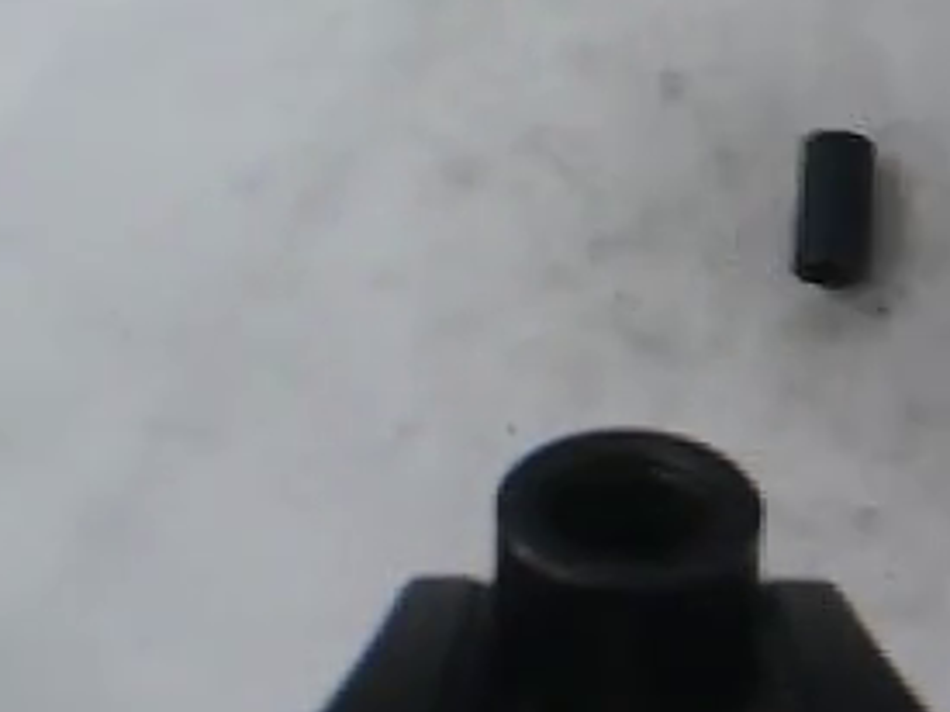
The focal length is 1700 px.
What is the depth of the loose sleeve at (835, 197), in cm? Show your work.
Actual size ≈ 3.8 cm
Endpoints: (830, 288), (839, 130)
Size in the image = √((839 - 830)² + (288 - 130)²) = 158 px
Depth = focal length × actual size / size in the image = 1700 × 3.8 / 158 = 40.9 cm
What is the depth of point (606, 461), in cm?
11.5
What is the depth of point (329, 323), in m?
0.463
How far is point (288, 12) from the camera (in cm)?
51.4
